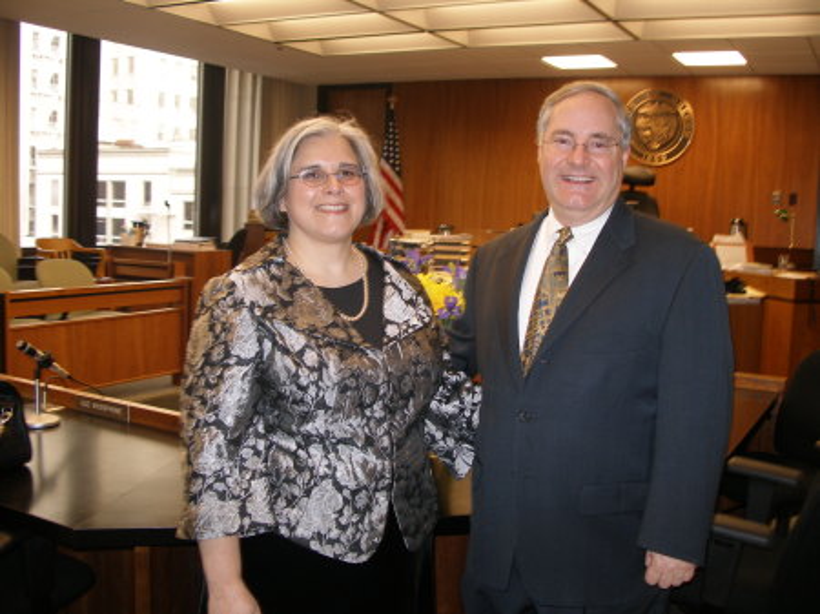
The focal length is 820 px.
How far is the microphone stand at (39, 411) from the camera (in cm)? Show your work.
Edges: (36, 363), (52, 429)
Real size across the view ~ 22.4 cm
Size in the image = sqrt((52 - 36)**2 + (429 - 363)**2) = 68 px
Distance from the camera = focal length * real size / size in the image = 820 * 22.4 / 68 = 270.1 cm
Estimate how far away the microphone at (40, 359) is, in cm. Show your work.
Edges: (15, 347), (71, 376)
Real size across the view ~ 20.9 cm
Size in the image = sqrt((71 - 15)**2 + (376 - 347)**2) = 63 px
Distance from the camera = focal length * real size / size in the image = 820 * 20.9 / 63 = 272.0 cm
